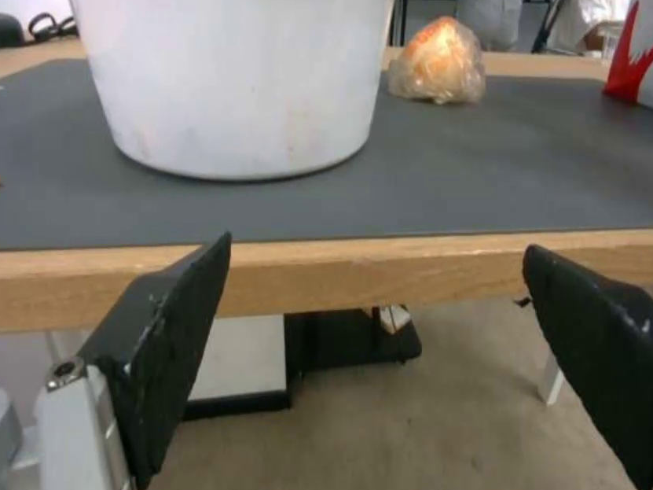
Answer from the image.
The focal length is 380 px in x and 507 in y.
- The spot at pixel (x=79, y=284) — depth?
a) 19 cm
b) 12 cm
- a
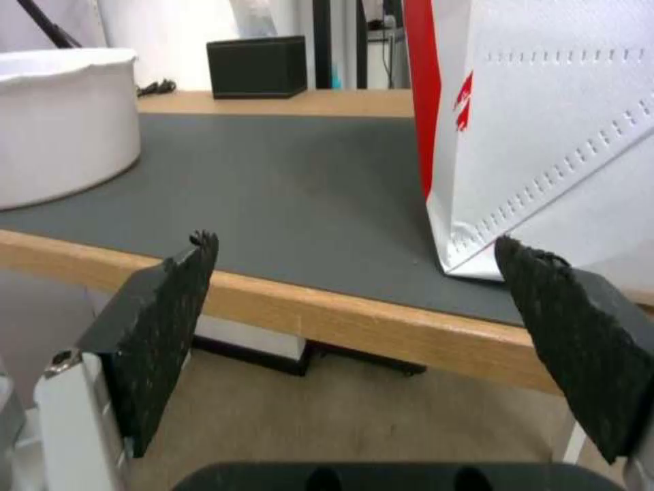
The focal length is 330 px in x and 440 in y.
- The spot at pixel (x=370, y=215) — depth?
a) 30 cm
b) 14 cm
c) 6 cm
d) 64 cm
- a
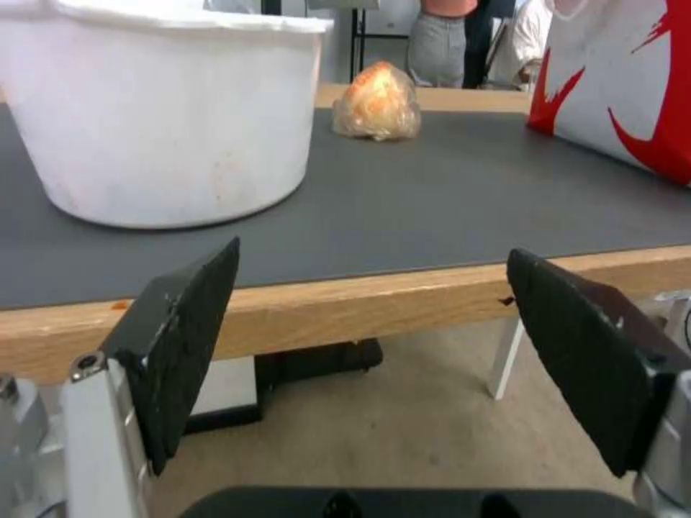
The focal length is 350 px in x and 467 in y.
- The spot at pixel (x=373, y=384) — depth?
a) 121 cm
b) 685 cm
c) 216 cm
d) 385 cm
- a
